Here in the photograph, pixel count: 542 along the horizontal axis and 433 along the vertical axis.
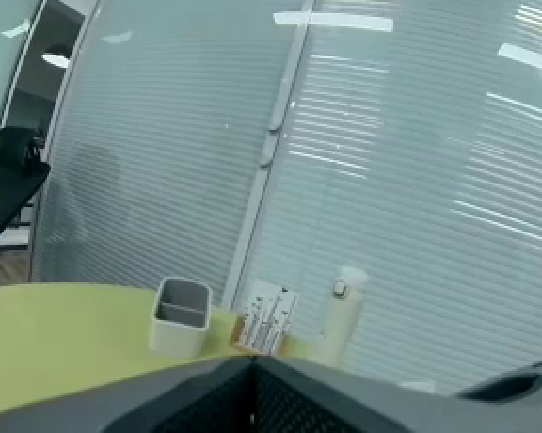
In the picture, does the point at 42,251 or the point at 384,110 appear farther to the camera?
the point at 42,251

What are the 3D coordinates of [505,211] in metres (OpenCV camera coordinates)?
(0.531, -0.012, 0.549)

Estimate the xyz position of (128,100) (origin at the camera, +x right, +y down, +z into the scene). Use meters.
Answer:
(-0.496, -0.414, 0.888)

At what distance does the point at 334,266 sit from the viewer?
0.67m

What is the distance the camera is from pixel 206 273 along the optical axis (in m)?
0.77

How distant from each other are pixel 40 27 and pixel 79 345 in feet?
7.36

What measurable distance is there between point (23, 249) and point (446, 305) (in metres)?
2.58

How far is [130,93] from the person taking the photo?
34.93 inches

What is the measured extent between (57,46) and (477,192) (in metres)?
2.55

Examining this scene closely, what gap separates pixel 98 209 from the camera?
0.91 meters

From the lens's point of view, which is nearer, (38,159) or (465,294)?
(465,294)

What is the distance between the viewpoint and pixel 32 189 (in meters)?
0.75

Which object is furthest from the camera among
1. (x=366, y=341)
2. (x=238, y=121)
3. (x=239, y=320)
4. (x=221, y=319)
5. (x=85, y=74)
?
(x=85, y=74)

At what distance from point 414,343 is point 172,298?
55.0 centimetres

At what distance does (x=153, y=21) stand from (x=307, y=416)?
1.21 m

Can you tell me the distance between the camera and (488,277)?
0.55 metres

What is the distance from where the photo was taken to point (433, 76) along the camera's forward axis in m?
0.60

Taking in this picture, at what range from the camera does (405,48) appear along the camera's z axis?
0.62 meters

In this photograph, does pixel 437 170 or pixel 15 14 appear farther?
pixel 15 14

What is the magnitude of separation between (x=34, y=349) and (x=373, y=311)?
0.66 meters

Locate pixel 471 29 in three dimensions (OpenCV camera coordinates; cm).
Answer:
(51.8, -47.5, 57.1)

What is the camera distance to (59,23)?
151.7 cm

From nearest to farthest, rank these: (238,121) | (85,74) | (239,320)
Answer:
(239,320) < (238,121) < (85,74)
